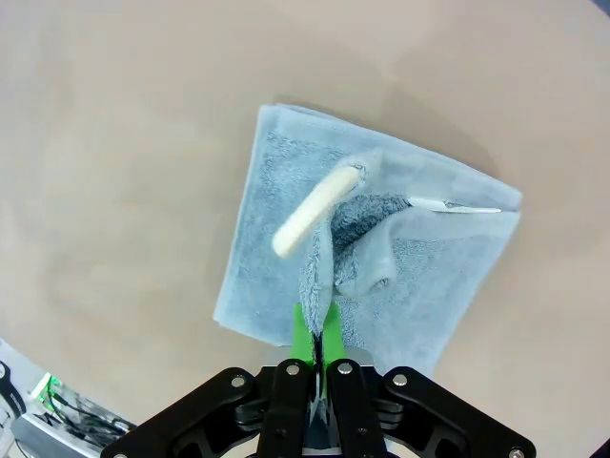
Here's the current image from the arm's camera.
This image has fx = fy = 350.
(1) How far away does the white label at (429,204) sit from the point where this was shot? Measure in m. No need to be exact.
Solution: 0.22
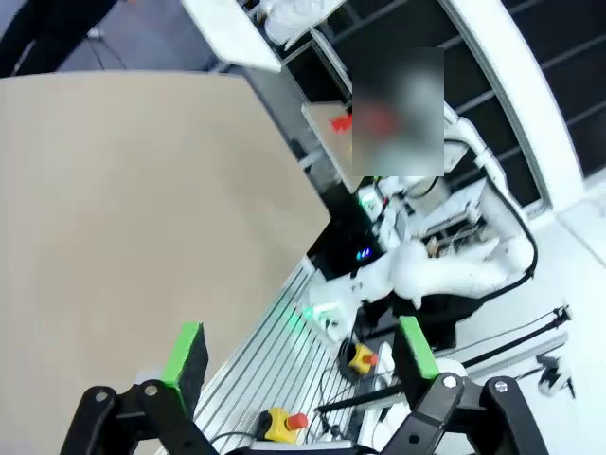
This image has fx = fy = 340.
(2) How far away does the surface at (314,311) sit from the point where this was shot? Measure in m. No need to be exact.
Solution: 1.07
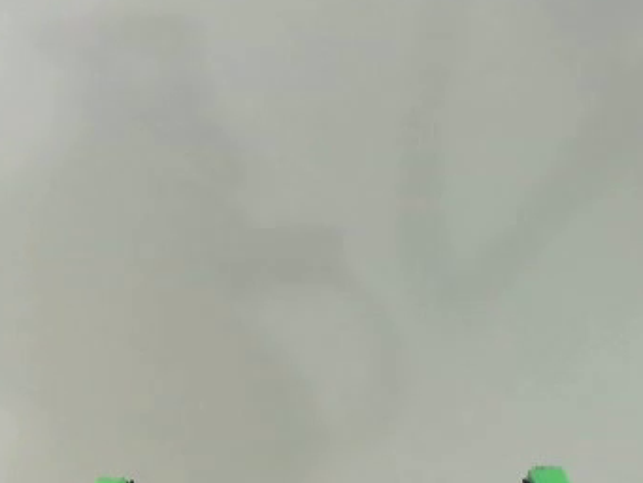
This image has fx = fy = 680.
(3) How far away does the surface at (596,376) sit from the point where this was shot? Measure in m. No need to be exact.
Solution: 0.33
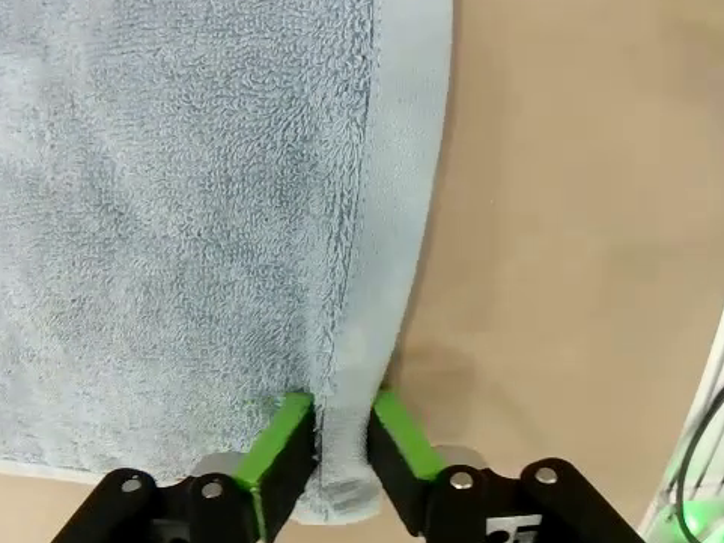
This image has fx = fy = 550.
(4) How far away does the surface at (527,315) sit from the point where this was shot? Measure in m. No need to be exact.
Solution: 0.14
